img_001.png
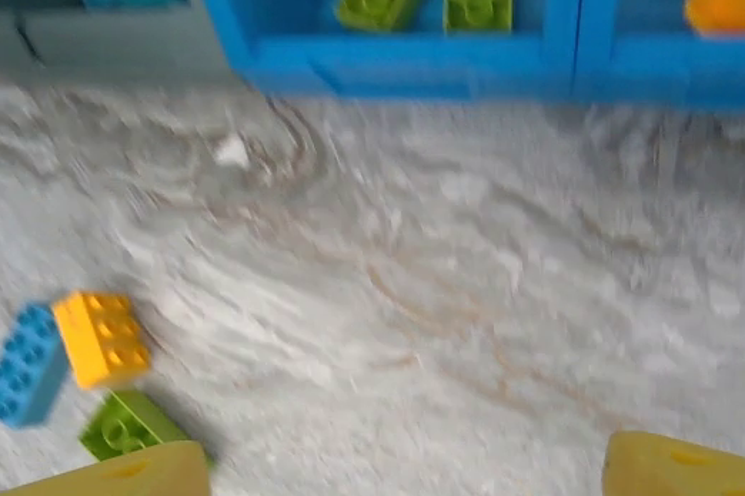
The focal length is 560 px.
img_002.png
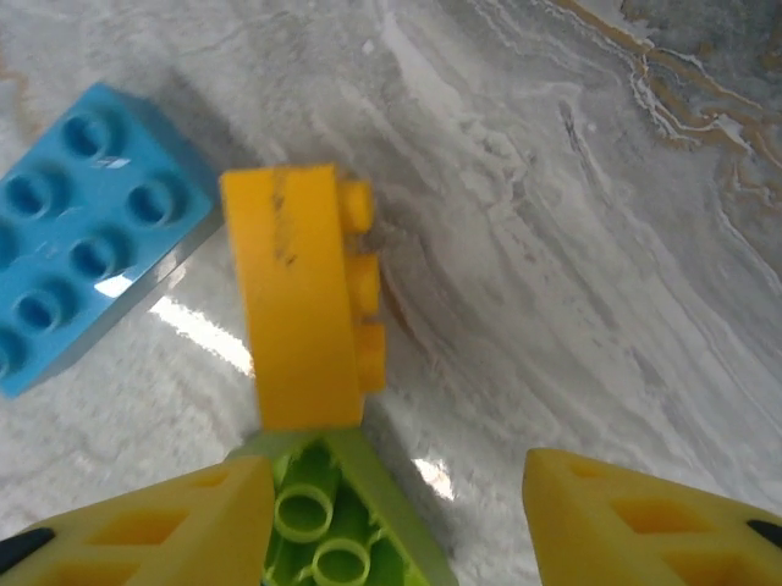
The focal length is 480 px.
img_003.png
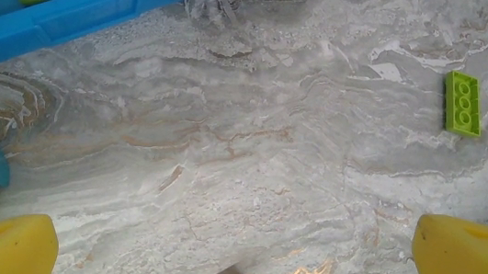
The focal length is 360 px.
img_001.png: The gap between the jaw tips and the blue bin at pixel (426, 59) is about 17.9 cm.
